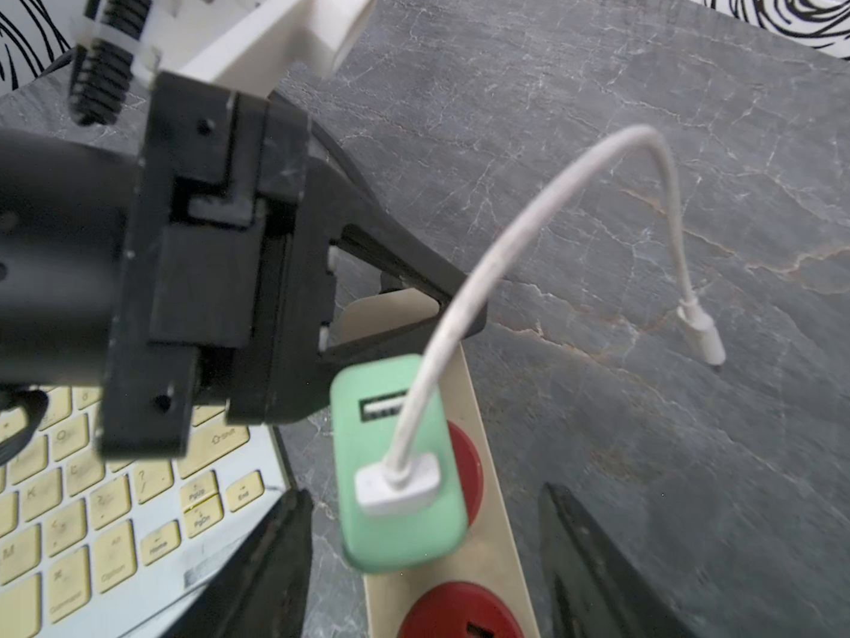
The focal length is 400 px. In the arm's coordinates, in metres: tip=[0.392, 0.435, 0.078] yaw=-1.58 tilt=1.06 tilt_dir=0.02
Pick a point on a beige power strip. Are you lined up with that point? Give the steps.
Beige power strip: pixel (482, 564)
Going straight down, the gripper lands at: (427, 506)
Gap right in the image: about 0.014 m
Gap up in the image: about -0.010 m
Image right, in the arm's axes = (cos(yaw), sin(yaw)) = (cos(-1.58), sin(-1.58)) = (-0.009, -1.000)
Image up, in the arm's axes = (-sin(yaw), cos(yaw)) = (1.000, -0.009)
Move = gap right * image right + gap up * image up = 0.014 * (-0.009, -1.000) + (-0.010) * (1.000, -0.009) = (-0.010, -0.014) m
Goal = tip + move = (0.392, 0.435) + (-0.010, -0.014) = (0.382, 0.421) m
Length of the move = sqrt((-0.010)^2 + (-0.014)^2) = 0.017 m
Lined up (within 0.02 m)? 0.017 < 0.02, so yes
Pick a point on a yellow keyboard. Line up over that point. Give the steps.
Yellow keyboard: pixel (71, 544)
Going straight down, the gripper lands at: (427, 506)
Gap right in the image: about -0.140 m
Gap up in the image: about -0.005 m
Image right, in the arm's axes = (cos(yaw), sin(yaw)) = (cos(-1.58), sin(-1.58)) = (-0.009, -1.000)
Image up, in the arm's axes = (-sin(yaw), cos(yaw)) = (1.000, -0.009)
Move = gap right * image right + gap up * image up = -0.140 * (-0.009, -1.000) + (-0.005) * (1.000, -0.009) = (-0.004, 0.140) m
Goal = tip + move = (0.392, 0.435) + (-0.004, 0.140) = (0.388, 0.575) m
Length of the move = sqrt((-0.004)^2 + 0.140^2) = 0.140 m
Lined up before moving (within 0.02 m)? 0.140 >= 0.02, so no
